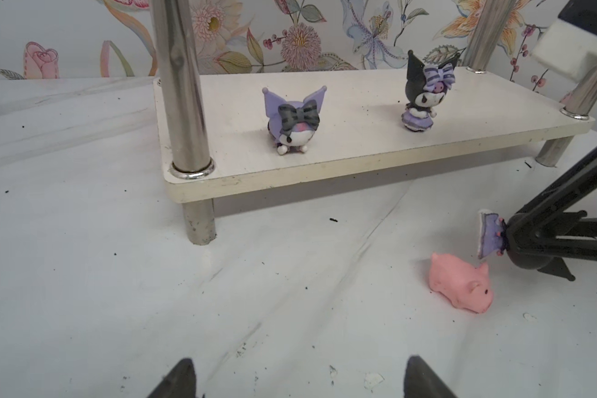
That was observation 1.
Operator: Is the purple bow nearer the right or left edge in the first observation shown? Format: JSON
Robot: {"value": "right"}
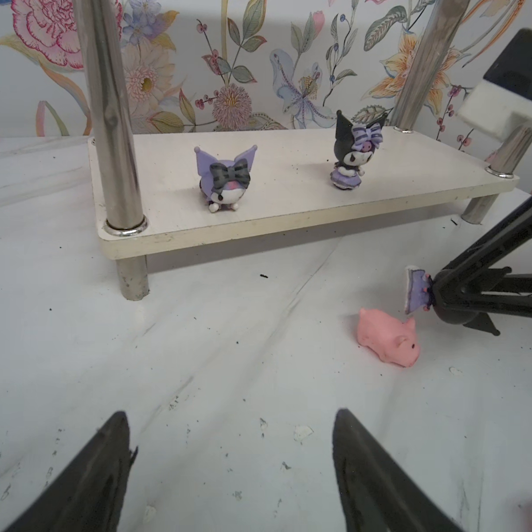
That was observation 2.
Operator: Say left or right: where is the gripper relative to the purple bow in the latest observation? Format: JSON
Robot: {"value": "left"}
